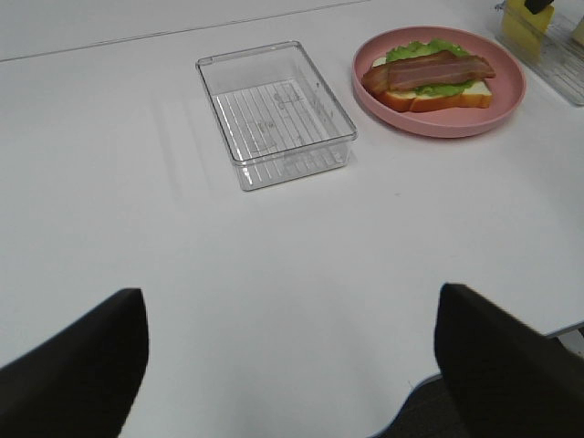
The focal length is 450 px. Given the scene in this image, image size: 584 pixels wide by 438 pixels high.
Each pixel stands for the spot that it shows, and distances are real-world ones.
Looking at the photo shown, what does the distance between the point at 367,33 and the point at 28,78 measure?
474mm

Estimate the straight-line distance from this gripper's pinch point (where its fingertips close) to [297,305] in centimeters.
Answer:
27.5

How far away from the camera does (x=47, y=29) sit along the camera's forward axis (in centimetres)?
67.9

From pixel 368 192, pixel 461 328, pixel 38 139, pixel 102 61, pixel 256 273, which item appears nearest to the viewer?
pixel 461 328

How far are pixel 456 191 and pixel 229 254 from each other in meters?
0.245

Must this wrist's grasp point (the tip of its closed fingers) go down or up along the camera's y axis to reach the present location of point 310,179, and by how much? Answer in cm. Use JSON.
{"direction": "up", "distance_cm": 5.3}

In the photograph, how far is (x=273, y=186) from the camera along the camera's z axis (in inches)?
18.83

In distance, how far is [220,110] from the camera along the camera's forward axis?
1.834ft

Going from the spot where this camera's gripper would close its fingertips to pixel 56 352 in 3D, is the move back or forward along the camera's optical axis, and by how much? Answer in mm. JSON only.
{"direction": "back", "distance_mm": 36}

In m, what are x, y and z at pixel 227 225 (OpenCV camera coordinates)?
(-0.062, 0.027, 0.444)

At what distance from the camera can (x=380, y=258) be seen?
42.0 cm

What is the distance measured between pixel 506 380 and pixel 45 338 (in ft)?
1.247

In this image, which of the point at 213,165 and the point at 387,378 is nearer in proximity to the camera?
the point at 387,378

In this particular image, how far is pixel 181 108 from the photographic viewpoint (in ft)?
1.845

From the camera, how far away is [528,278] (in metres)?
0.407

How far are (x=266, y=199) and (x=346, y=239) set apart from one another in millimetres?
93

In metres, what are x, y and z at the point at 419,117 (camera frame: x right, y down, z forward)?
(0.156, -0.099, 0.545)

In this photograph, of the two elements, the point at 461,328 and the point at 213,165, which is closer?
the point at 461,328

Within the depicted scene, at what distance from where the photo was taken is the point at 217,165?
498 millimetres

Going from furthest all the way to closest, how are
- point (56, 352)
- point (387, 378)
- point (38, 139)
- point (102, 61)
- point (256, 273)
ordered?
point (102, 61) → point (38, 139) → point (256, 273) → point (387, 378) → point (56, 352)

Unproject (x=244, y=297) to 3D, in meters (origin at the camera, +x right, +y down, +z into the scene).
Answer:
(-0.040, 0.086, 0.393)

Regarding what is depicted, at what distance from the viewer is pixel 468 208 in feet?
1.505

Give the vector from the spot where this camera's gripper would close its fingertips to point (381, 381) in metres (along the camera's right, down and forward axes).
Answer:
(0.070, 0.109, 0.227)

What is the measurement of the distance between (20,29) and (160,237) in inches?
18.49

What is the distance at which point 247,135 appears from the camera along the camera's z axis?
1.740 feet

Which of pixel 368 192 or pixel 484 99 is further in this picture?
pixel 484 99

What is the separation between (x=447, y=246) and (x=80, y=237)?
1.148ft
